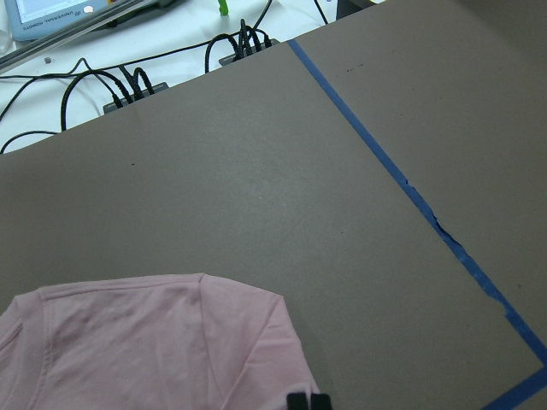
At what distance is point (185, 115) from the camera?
415 mm

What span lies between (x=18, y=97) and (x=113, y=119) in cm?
28.5

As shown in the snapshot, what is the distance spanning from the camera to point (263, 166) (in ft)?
1.240

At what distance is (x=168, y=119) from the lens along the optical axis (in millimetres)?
414

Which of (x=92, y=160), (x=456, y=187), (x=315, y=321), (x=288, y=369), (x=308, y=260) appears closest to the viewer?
(x=288, y=369)

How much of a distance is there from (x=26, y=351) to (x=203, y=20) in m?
0.537

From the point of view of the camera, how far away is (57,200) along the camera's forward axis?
14.61 inches

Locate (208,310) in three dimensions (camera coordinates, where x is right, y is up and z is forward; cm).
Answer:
(-5.2, -8.4, 31.0)

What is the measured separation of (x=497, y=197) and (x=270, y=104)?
0.234 m

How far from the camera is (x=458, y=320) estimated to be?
0.299m

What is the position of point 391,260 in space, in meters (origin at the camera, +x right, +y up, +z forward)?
(0.097, -0.046, 0.325)

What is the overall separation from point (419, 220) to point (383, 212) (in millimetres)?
31

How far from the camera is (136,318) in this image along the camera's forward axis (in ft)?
1.022

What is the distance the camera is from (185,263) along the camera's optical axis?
0.333 meters

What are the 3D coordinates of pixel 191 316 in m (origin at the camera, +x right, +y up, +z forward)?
(-0.065, -0.088, 0.309)

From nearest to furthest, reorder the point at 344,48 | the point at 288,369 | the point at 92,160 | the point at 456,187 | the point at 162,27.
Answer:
1. the point at 288,369
2. the point at 456,187
3. the point at 92,160
4. the point at 344,48
5. the point at 162,27

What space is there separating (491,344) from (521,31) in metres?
0.363

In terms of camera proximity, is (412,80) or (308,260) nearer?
(308,260)

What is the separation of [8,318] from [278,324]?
21.7 cm

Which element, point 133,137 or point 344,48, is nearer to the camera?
point 133,137

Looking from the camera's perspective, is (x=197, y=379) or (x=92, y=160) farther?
(x=92, y=160)

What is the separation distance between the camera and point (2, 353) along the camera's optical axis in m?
0.303

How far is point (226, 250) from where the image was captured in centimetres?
33.7
